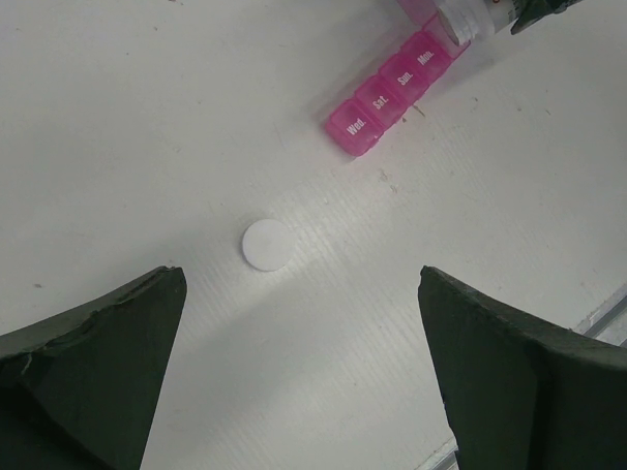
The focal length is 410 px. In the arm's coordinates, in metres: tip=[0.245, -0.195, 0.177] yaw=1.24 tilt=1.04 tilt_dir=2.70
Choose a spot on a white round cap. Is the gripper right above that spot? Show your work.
White round cap: pixel (267, 245)
Where the gripper would land: (260, 282)
Offset right in the image ≈ 0.005 m
Offset up in the image ≈ 0.028 m
Image right, in the arm's axes = (cos(yaw), sin(yaw)) = (cos(1.24), sin(1.24)) = (0.325, 0.946)
Image up, in the arm's axes = (-sin(yaw), cos(yaw)) = (-0.946, 0.325)
Move = offset right × image right + offset up × image up = 0.005 × (0.325, 0.946) + 0.028 × (-0.946, 0.325) = (-0.025, 0.014) m
Goal = tip + move = (0.245, -0.195) + (-0.025, 0.014) = (0.220, -0.181) m
Distance to move = √((-0.025)² + 0.014²) = 0.029 m
Lined up (within 0.02 m)? 0.029 ≥ 0.02, so no
